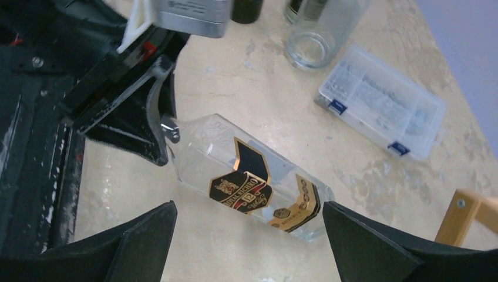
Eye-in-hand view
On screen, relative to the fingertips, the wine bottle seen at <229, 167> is higher.
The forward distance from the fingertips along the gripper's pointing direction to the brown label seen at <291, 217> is 6.9 cm.
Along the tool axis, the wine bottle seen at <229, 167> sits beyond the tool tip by 7.6 cm.
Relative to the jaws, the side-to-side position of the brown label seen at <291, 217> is 4.5 cm to the right.
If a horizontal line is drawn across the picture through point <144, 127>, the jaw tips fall below it.
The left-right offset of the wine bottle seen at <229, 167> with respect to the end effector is 1.9 cm to the left.
